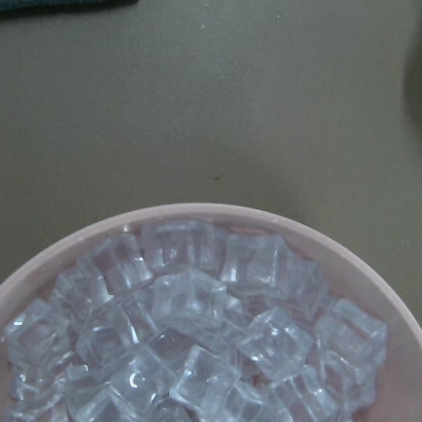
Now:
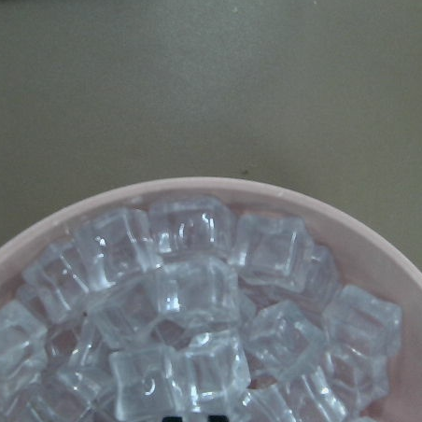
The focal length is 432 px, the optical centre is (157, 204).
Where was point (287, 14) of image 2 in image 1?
[252, 28]
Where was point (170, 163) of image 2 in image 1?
[147, 173]
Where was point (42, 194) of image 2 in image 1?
[30, 206]
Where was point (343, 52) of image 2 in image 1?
[305, 62]
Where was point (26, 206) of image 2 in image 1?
[16, 218]
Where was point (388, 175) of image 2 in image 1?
[351, 176]
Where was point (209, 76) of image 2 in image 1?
[181, 90]
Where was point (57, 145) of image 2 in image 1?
[42, 160]
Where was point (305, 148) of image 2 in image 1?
[273, 154]
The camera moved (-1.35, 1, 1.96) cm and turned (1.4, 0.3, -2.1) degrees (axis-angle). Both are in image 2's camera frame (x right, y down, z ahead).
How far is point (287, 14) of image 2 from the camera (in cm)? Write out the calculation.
Match in image 1: (252, 28)
Lens distortion: small
Without the rotation = (252, 28) rotated by (-1.4, -0.3, 2.1) degrees = (255, 44)
Parallax in x = 255 − 287 = -32 px
Pixels from centre = 255 − 157 = 98 px
Depth = (focal length × move right − pixels from centre × move ahead) ÷ parallax = (432 × (-1.35) − 98 × 1.96) ÷ (-32) = (-583.2 − 192.08) ÷ (-32) = -775.28 ÷ (-32) = 24.2 cm
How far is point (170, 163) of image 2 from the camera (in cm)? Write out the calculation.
Match in image 1: (147, 173)
Lens distortion: small
Without the rotation = (147, 173) rotated by (-1.4, -0.3, 2.1) degrees = (146, 183)
Parallax in x = 146 − 170 = -24 px
Pixels from centre = 146 − 157 = -11 px
Depth = (focal length × move right − pixels from centre × move ahead) ÷ parallax = (432 × (-1.35) − (-11) × 1.96) ÷ (-24) = (-583.2 − (-21.56)) ÷ (-24) = -561.64 ÷ (-24) = 23.4 cm
